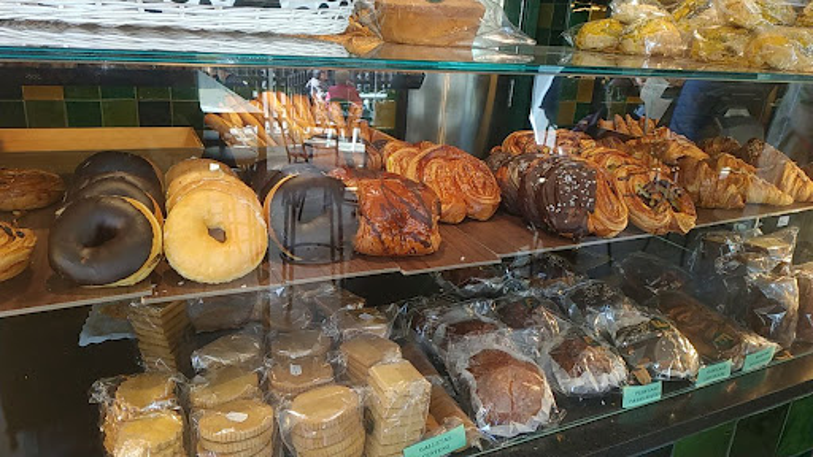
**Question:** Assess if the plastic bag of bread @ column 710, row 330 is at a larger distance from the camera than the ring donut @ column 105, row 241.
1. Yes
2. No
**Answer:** 1

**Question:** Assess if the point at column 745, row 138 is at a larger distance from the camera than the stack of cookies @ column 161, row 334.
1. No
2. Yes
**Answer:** 2

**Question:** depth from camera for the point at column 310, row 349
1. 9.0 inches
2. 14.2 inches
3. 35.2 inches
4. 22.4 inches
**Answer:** 3

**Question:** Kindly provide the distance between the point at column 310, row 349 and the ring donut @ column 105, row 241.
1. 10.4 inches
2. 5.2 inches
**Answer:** 1

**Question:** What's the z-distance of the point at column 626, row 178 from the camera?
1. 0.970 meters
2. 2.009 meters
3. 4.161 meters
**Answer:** 1

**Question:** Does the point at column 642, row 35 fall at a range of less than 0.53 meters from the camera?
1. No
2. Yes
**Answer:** 1

